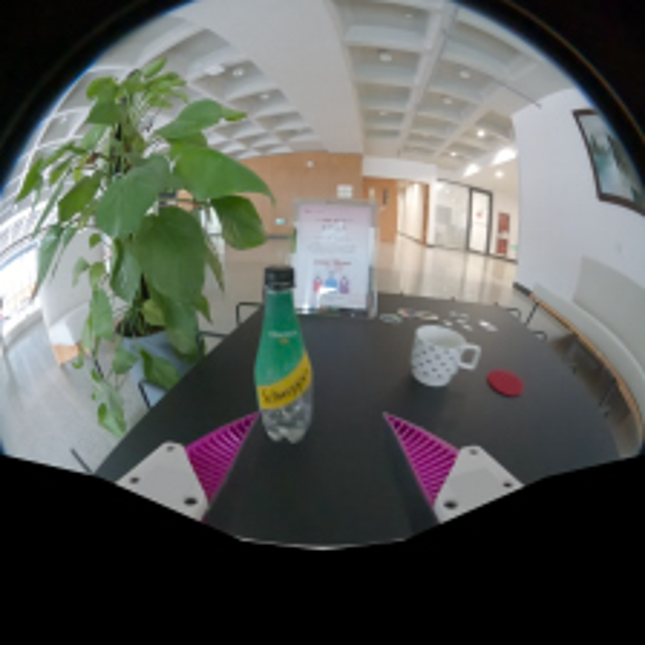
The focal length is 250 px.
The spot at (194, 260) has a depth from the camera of 49 cm.
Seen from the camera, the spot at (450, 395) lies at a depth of 37 cm.
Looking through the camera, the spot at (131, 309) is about 59 cm away.
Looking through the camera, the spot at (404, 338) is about 58 cm away.
